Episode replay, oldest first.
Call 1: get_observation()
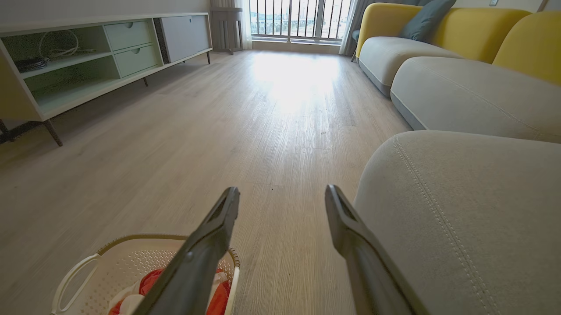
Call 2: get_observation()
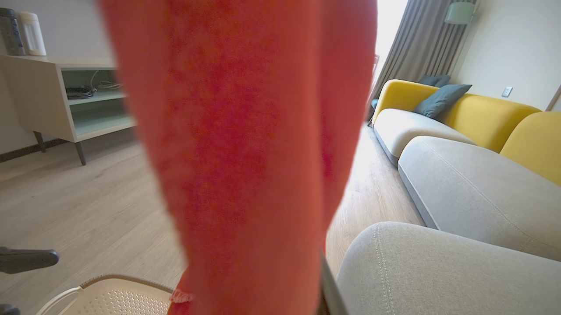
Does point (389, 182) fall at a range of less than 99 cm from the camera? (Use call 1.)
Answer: Yep
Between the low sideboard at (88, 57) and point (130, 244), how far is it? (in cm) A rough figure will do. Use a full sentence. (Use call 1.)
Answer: A string stretched from point (130, 244) to the low sideboard at (88, 57) would measure 122 cm.
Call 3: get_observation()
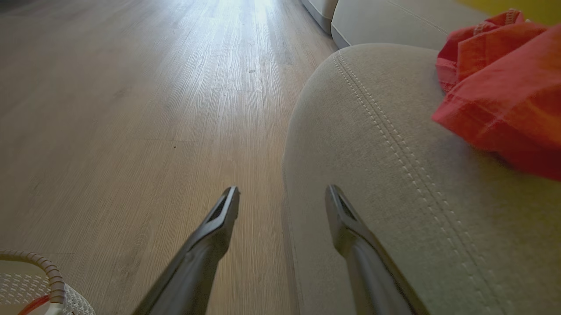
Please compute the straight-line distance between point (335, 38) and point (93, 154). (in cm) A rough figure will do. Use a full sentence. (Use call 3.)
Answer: Point (93, 154) lies at a distance from point (335, 38) of about 127 cm.
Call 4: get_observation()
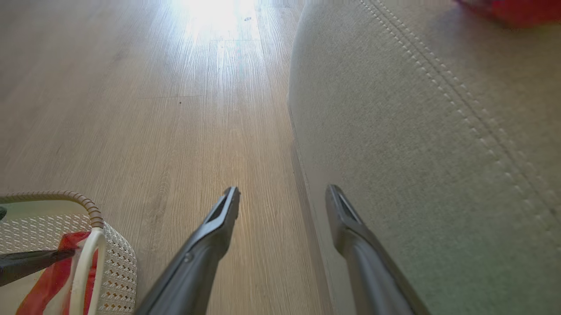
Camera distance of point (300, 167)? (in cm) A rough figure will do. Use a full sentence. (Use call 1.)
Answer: Seen from the camera, point (300, 167) lies at a depth of 93 cm.
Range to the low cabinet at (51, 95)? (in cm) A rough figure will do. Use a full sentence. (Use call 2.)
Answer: The camera sees the low cabinet at (51, 95) at a depth of 96 cm.
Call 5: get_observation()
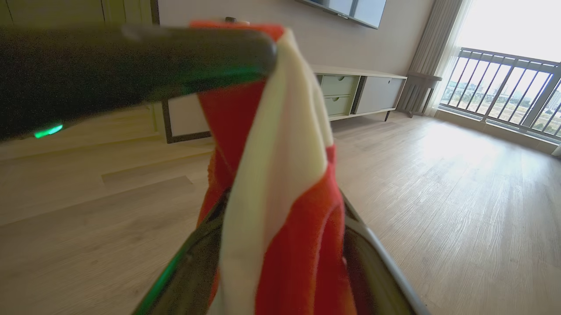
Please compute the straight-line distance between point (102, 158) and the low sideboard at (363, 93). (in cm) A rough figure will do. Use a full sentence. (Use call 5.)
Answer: The distance separating point (102, 158) and the low sideboard at (363, 93) is roughly 190 cm.
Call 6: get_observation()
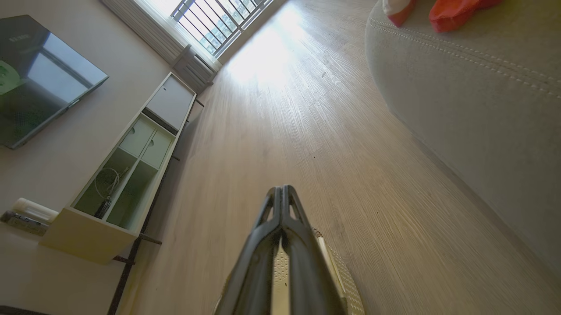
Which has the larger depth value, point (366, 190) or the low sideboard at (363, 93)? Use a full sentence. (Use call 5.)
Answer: Between point (366, 190) and the low sideboard at (363, 93), the object deeper in the scene is the low sideboard at (363, 93).
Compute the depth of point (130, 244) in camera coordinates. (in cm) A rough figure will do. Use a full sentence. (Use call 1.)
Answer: Looking through the camera, point (130, 244) is about 43 cm away.
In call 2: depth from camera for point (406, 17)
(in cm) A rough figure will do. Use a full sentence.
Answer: The depth of point (406, 17) is 297 cm.
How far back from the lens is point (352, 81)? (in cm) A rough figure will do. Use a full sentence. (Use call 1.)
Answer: The distance between the lens and point (352, 81) is 206 cm.
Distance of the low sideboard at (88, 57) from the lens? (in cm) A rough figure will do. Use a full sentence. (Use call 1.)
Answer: The depth at the low sideboard at (88, 57) is 112 cm.
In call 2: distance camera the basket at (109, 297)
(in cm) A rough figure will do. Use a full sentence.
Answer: From the lens, the basket at (109, 297) is about 47 cm away.
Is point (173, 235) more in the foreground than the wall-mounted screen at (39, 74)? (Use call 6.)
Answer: Yep
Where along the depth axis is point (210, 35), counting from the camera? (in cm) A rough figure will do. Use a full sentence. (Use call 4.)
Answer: Point (210, 35) lies at roughly 79 cm from the camera.
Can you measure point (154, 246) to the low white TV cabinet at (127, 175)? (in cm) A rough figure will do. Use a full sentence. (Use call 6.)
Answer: The distance separating point (154, 246) and the low white TV cabinet at (127, 175) is roughly 49 cm.
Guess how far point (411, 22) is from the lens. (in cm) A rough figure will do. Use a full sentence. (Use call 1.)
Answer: The image puts point (411, 22) at a depth of 216 cm.
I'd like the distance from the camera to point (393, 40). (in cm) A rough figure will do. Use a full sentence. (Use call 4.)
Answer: Measured from the camera, point (393, 40) is 15 cm away.
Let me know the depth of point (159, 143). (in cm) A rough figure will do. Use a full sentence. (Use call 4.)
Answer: The depth at point (159, 143) is 50 cm.
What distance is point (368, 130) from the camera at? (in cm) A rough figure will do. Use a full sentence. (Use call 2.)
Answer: Relative to the camera, point (368, 130) sits at a depth of 273 cm.
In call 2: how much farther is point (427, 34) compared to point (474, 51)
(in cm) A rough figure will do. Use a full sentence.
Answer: The depth of point (427, 34) minus the depth of point (474, 51) comes out to 49 cm.
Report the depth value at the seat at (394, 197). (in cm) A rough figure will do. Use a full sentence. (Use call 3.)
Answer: The image puts the seat at (394, 197) at a depth of 14 cm.
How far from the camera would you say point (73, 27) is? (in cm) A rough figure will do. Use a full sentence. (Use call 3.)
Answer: Point (73, 27) is at a depth of 103 cm.
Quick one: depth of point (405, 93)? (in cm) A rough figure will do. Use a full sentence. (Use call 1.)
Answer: From where the picture was taken, point (405, 93) is about 127 cm away.
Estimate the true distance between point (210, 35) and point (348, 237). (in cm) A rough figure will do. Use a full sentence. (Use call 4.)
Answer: As the crow flies, point (210, 35) to point (348, 237) is 90 cm.
